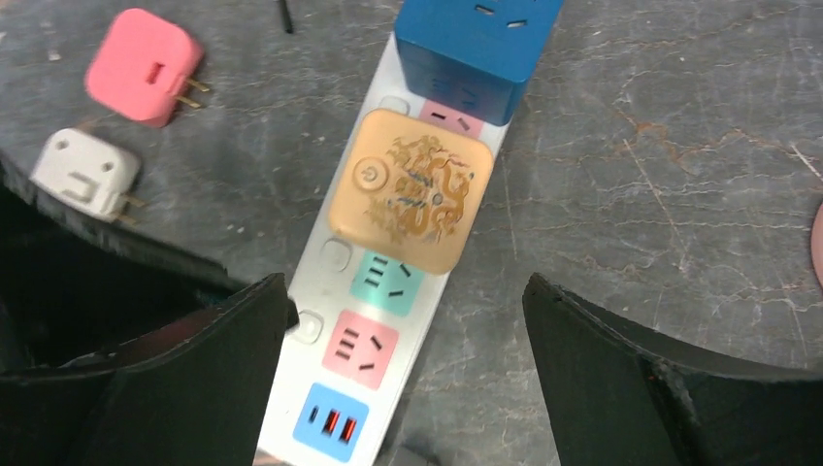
1. How far from the camera would you say the plug at (147,58) is? Tell me briefly.
Estimated at 262 millimetres.
2. sideways move needed to align with the pink round socket? Tell me briefly.
Estimate: 223 millimetres to the right.
3. For the plug at (147,58), what's the left/right correction for the gripper? Tell me briefly.
For the plug at (147,58): 164 millimetres to the left.
4. Suppose you drive the end effector forward by 31 millimetres. Would you still come up short of the pink round socket? Write 1 for yes and 0 for no.
1
